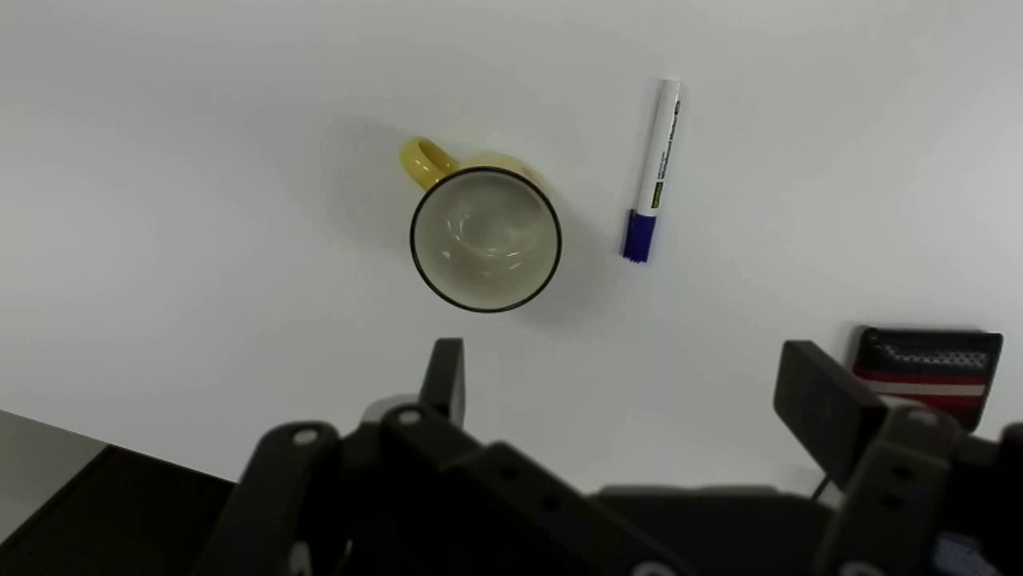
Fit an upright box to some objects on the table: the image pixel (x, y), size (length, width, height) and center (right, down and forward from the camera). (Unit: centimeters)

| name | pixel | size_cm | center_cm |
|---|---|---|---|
| yellow mug | [486, 232] | [10.8, 9.7, 8.8] | [-1.5, -4.9, 40.6] |

